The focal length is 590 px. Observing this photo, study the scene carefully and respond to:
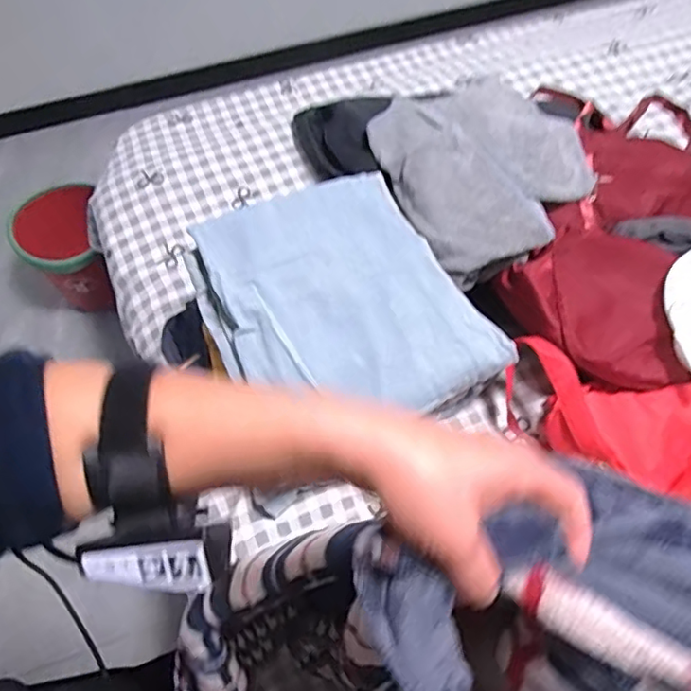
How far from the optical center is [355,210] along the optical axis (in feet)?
2.209

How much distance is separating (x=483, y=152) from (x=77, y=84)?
154.3cm

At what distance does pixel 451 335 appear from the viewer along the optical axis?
0.657 meters

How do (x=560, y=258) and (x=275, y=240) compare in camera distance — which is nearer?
(x=275, y=240)

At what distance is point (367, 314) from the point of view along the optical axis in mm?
652

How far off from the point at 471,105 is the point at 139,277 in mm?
524

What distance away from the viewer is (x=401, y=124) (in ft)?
2.743

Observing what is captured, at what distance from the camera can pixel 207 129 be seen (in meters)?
0.948

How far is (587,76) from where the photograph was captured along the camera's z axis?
1014 millimetres

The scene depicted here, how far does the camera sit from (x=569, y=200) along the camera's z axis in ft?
2.533

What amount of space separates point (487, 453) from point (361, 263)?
0.418m

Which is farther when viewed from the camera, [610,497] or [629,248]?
[629,248]

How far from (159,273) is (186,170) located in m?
0.172

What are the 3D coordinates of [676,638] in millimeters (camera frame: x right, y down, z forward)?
(130, 115, 231)

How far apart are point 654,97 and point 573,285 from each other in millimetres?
471

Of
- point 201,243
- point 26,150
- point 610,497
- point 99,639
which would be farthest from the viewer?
point 26,150

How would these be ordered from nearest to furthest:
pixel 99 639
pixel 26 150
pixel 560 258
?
pixel 560 258 → pixel 99 639 → pixel 26 150

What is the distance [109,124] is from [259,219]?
3.024 feet

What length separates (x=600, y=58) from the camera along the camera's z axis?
40.59 inches

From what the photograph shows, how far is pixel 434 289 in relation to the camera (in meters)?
0.667

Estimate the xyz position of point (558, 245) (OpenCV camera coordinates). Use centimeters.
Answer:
(27.5, -12.9, 75.6)

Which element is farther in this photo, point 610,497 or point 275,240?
point 275,240

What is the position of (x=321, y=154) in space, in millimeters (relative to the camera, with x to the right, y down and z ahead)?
(-37, -291, 895)
